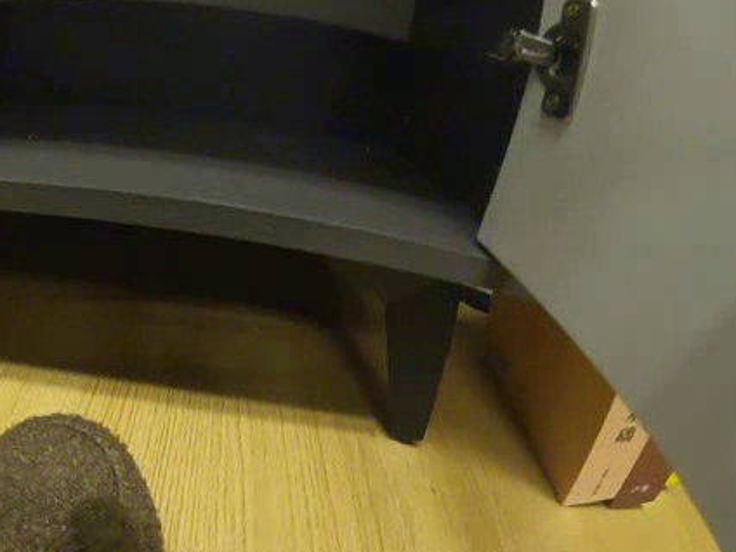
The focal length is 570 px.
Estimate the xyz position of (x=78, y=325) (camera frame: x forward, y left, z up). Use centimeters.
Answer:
(31.3, 18.0, -3.2)

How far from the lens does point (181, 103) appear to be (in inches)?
18.30

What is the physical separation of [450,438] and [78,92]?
1.450 feet

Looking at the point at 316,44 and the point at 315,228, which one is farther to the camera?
the point at 316,44

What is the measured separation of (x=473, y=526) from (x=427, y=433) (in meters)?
0.076

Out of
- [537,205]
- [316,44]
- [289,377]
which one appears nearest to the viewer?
[537,205]

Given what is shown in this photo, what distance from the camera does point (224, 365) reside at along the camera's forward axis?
1.050 feet

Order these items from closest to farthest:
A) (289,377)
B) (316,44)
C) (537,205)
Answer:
(537,205)
(289,377)
(316,44)

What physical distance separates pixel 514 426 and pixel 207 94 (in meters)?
0.394

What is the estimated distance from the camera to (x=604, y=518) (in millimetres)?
304

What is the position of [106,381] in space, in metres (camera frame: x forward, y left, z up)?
(0.274, 0.142, -0.064)

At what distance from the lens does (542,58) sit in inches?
8.33

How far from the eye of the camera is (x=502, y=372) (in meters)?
0.403

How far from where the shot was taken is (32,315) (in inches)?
12.11

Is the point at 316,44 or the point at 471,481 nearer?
the point at 471,481

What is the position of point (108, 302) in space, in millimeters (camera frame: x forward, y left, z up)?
(347, 174, -17)

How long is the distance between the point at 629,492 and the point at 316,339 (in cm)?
24.6

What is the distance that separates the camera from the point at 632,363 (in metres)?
0.156

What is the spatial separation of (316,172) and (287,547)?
229 millimetres

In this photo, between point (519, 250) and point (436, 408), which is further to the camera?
point (436, 408)

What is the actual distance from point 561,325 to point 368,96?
378 millimetres

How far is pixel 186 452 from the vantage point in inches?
9.63

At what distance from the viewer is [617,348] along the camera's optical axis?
164 millimetres
